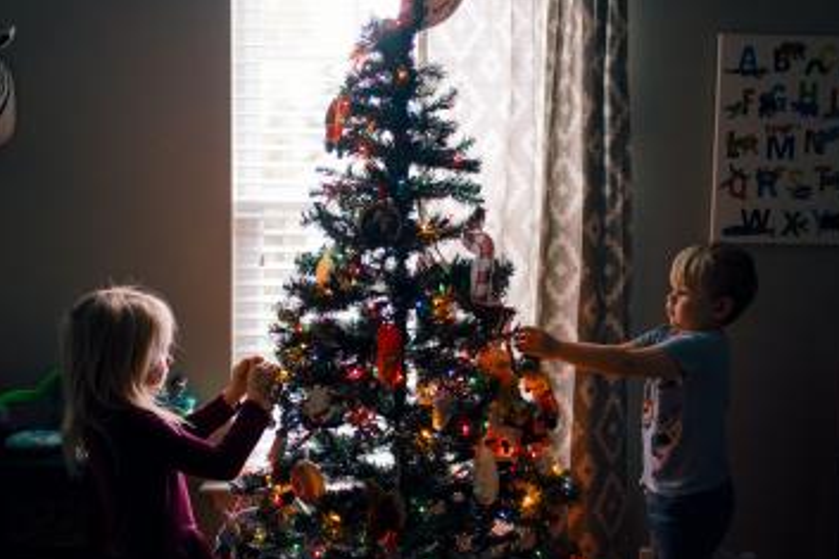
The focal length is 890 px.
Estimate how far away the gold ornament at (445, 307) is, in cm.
190.3
